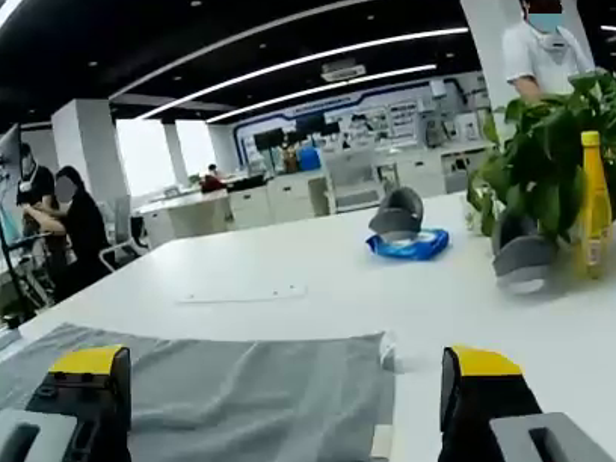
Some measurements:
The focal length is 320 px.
Q1. Which one's further back, the surface at column 393, row 77 or the surface at column 393, row 316? Format: JSON
A1. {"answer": "surface at column 393, row 77"}

Q2. Which one's further back, the surface at column 272, row 148 or the surface at column 198, row 18? Format: JSON
A2. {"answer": "surface at column 272, row 148"}

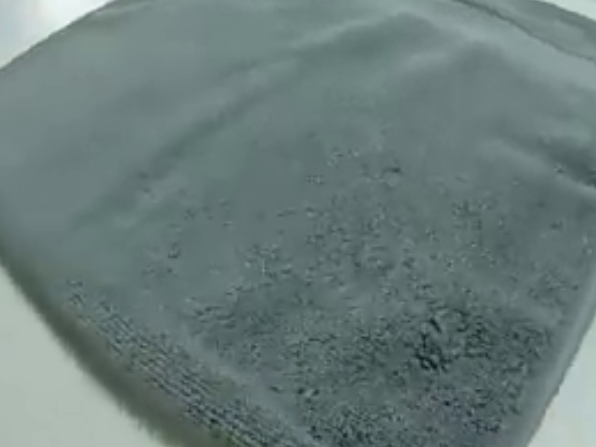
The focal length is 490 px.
Q3. Which one's further back, the surface at column 288, row 139 or the surface at column 21, row 381? Format: JSON
A3. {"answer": "surface at column 288, row 139"}

Q4. Which one's further back, the surface at column 162, row 130 or the surface at column 212, row 282? Format: JSON
A4. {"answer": "surface at column 162, row 130"}

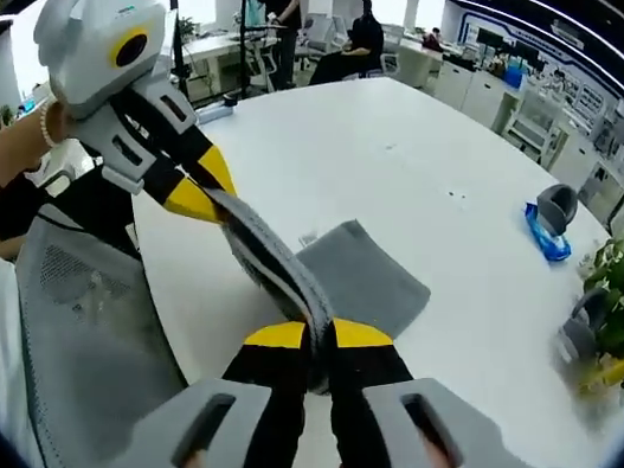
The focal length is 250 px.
Q5. Which one's further back, the surface at column 404, row 66 or the surface at column 218, row 235? Format: JSON
A5. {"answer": "surface at column 404, row 66"}

Q6. Which one's further back, the surface at column 191, row 249 or the surface at column 253, row 320? Format: JSON
A6. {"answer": "surface at column 191, row 249"}

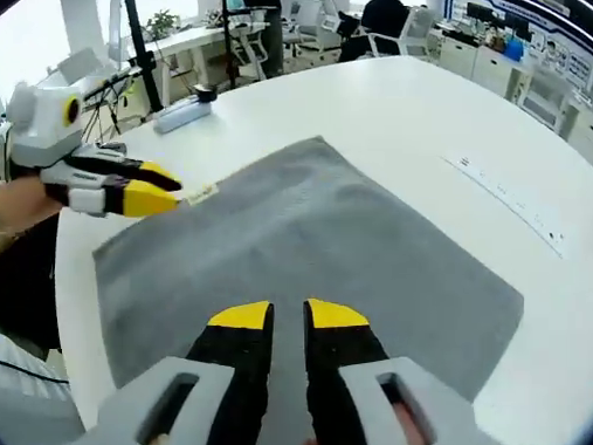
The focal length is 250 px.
Q7. Which one's further back, the surface at column 323, row 282 or the surface at column 269, row 175? Format: JSON
A7. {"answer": "surface at column 269, row 175"}

Q8. Which one's further back, the surface at column 178, row 2 or the surface at column 463, row 36? Format: JSON
A8. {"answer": "surface at column 178, row 2"}

